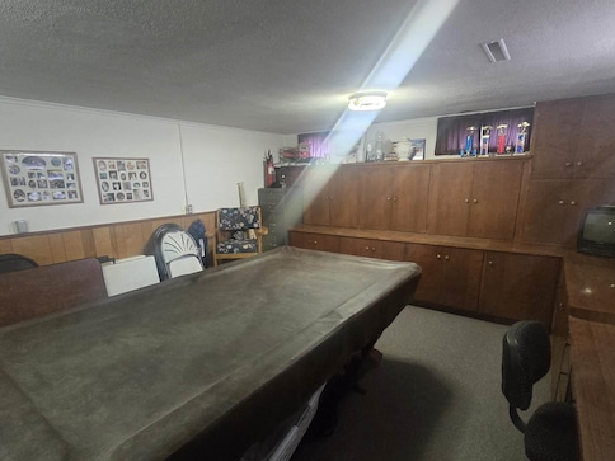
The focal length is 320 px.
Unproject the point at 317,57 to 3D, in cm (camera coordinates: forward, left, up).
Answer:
(200, -5, 102)

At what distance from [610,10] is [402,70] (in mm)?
1013

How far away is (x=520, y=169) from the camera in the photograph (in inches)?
138

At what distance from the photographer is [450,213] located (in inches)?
155

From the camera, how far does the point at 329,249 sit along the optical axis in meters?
4.58

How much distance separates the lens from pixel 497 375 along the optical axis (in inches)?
101

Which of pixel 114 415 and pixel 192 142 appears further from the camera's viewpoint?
pixel 192 142

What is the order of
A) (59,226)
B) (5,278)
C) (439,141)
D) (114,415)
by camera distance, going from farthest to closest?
(439,141) > (59,226) > (5,278) > (114,415)

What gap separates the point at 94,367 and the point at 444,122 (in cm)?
428

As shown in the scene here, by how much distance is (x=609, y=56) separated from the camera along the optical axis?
81.6 inches

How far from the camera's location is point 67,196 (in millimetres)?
3234

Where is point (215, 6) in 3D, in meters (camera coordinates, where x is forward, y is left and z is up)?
(1.40, 0.39, 0.93)

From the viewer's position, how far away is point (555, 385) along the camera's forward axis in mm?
2173

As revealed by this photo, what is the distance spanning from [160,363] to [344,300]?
41.0 inches

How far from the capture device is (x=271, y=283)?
7.39 feet

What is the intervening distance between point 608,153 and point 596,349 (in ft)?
8.32

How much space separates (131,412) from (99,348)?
0.53 metres

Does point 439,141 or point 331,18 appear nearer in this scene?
point 331,18

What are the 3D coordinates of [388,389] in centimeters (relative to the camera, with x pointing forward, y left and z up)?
(235, -59, -119)

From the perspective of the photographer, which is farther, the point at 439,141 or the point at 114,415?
the point at 439,141

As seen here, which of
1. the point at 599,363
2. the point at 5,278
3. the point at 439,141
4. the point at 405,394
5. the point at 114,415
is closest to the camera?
the point at 114,415

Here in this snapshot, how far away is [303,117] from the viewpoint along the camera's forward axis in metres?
4.05

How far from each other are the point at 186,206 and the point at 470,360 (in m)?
3.74
